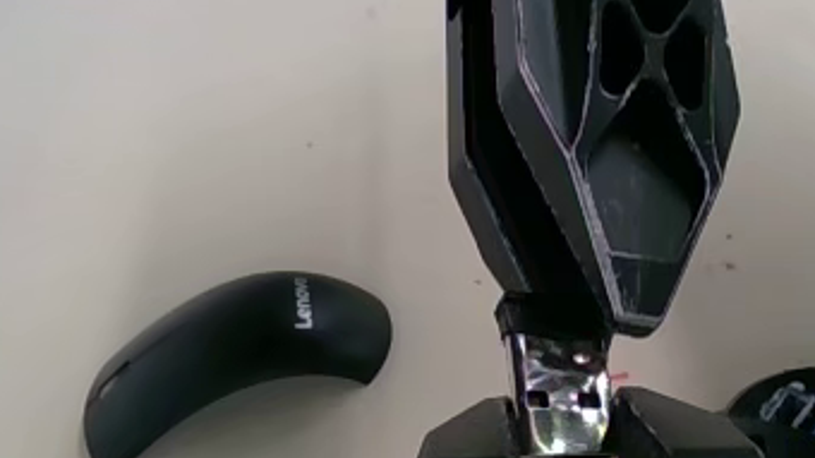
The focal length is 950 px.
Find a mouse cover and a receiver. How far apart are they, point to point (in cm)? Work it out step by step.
Mouse cover: at (240, 368), depth: about 30.6 cm
Receiver: at (562, 411), depth: about 9.7 cm
Difference in the image plane: about 8.6 cm
Depth difference = 30.6 - 9.7 = 20.9 cm
Total distance = sqrt(difference in the image plane^2 + depth difference^2) = sqrt(8.6^2 + 20.9^2) = 22.6 cm
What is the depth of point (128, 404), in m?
0.31
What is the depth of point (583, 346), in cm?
9.9
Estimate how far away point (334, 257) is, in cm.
36.4
